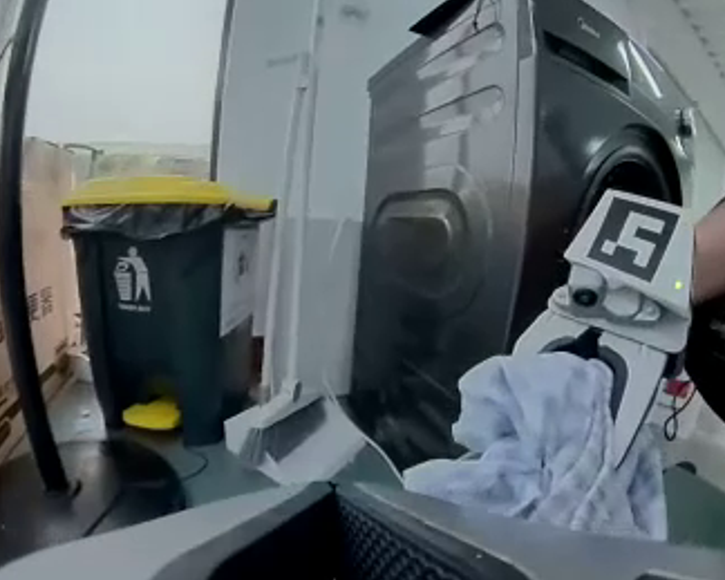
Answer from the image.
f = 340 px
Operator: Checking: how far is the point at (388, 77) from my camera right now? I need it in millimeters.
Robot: 659
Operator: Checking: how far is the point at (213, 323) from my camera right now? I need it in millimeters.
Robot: 607
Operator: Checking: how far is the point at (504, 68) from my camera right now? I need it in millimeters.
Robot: 382
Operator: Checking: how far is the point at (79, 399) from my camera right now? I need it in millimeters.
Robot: 680
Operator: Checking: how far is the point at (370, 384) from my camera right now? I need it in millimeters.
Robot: 766
